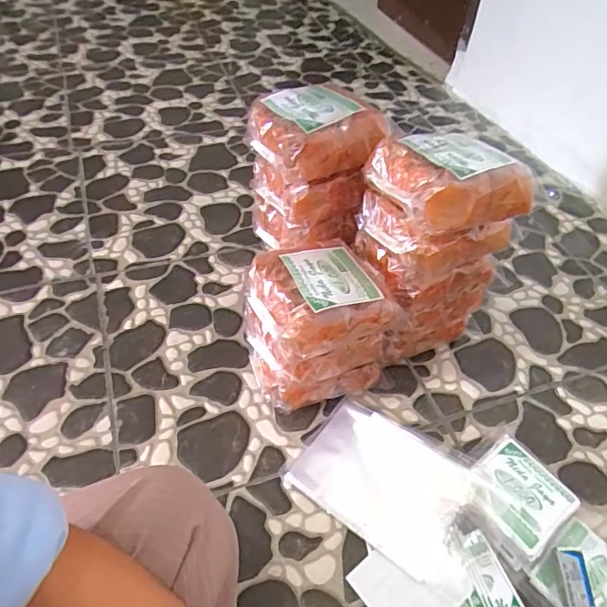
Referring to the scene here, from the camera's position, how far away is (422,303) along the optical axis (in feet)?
1.888

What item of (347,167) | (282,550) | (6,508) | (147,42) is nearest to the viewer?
(6,508)

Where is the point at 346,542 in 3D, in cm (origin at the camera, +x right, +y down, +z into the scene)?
(4.6, 25.7, 52.1)

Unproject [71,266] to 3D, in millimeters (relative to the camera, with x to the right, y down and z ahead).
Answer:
(-357, -56, 743)

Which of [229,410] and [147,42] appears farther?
[147,42]

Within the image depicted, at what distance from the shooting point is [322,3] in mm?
1412

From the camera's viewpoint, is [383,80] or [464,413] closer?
[464,413]

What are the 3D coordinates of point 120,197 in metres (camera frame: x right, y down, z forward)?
(-0.322, -0.186, 0.850)

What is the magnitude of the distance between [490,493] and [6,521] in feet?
1.477

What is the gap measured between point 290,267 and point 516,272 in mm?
456

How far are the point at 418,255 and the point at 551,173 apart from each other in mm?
646

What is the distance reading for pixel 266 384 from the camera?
61.3 centimetres

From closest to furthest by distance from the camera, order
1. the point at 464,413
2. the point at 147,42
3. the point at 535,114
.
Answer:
the point at 464,413 → the point at 535,114 → the point at 147,42

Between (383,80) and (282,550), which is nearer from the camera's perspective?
(282,550)

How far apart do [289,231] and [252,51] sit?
806 mm

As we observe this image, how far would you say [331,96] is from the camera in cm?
56.4

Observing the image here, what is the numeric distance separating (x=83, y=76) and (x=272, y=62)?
43.9 cm

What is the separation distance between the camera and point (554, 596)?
484mm

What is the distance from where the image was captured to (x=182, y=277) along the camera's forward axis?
75.8 centimetres

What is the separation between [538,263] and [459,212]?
1.399ft

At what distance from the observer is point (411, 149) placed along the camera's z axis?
0.492 meters

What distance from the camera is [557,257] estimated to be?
83.0 cm

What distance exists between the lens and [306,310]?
497 millimetres
